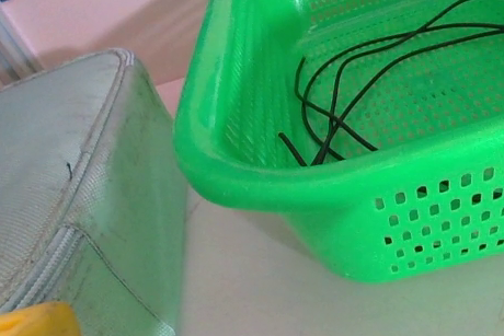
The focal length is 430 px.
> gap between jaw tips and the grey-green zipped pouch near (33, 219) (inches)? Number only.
4.9
